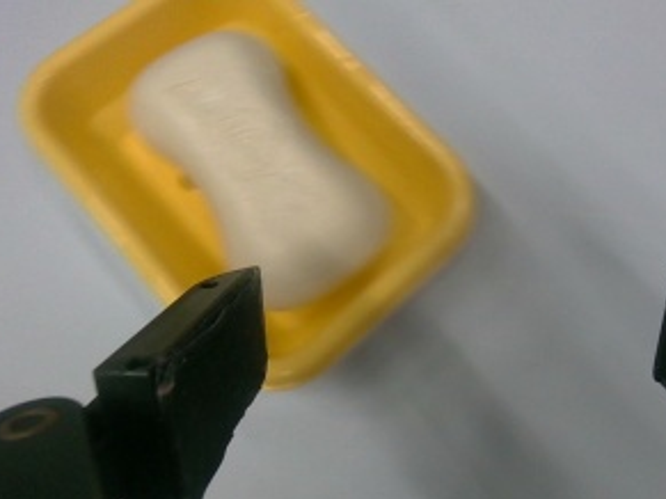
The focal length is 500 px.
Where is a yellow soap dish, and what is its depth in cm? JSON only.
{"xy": [147, 207], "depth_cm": 16.4}
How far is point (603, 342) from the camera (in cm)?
17.6
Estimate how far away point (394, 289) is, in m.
0.14
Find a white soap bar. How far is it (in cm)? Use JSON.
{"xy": [298, 209], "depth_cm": 13.9}
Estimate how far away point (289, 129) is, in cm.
14.7
